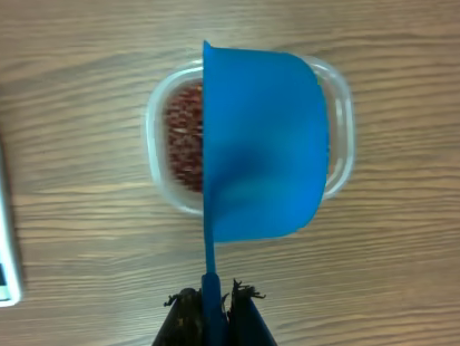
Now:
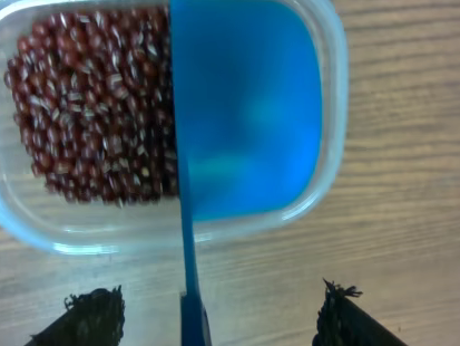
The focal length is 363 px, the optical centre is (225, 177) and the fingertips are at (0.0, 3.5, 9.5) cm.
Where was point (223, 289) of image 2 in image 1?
[280, 276]
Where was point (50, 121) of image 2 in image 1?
[184, 141]
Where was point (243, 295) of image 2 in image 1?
[295, 282]
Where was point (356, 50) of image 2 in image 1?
[366, 104]
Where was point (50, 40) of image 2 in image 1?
[190, 97]
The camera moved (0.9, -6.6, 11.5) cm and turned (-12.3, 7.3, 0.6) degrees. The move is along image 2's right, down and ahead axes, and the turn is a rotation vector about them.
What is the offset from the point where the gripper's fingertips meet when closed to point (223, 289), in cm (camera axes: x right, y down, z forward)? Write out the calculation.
Match in image 1: (280, 276)
Lens distortion: small
Corrected for the turn = (280, 276) rotated by (12.3, -7.3, -0.6) degrees = (233, 195)
Disparity in y = 195 - 289 = -94 px
Pixels from centre = 195 - 177 = 18 px
Depth = (focal length * move down - pixels from centre * move ahead) / disparity = (363 * (-6.6) - 18 * 11.5) / (-94) = (-2395.8 - 207) / (-94) = -2602.8 / (-94) = 27.7 cm
Right of the camera = (x - centre x) * depth / focal length = (223 - 225) * 27.7 / 363 = -0.2 cm
Down from the camera = (y - centre y) * depth / focal length = (289 - 177) * 27.7 / 363 = 8.5 cm
From the fingertips = (right, down, depth) - fingertips = (-0.2, 8.5, 27.7) - (0.0, 3.5, 9.5) = (-0.2, 5.0, 18.2) cm
Between the fingers? no
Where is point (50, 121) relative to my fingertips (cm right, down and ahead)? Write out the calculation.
Match in image 1: (184, 141)
Lens distortion: small
Corrected for the turn = (184, 141) rotated by (12.3, -7.3, -0.6) degrees = (132, 58)
Disparity in x = 132 - 50 = 82 px
Pixels from centre = 132 - 225 = -93 px
Depth = (focal length * move right - pixels from centre * move ahead) / disparity = (363 * 0.9 - (-93) * 11.5) / 82 = (326.7 - (-1069.5)) / 82 = 1396.2 / 82 = 17.0 cm
Right of the camera = (x - centre x) * depth / focal length = (50 - 225) * 17.0 / 363 = -8.2 cm
Down from the camera = (y - centre y) * depth / focal length = (121 - 177) * 17.0 / 363 = -2.6 cm
From the fingertips = (right, down, depth) - fingertips = (-8.2, -2.6, 17.0) - (0.0, 3.5, 9.5) = (-8.2, -6.1, 7.5) cm
Between the fingers? no
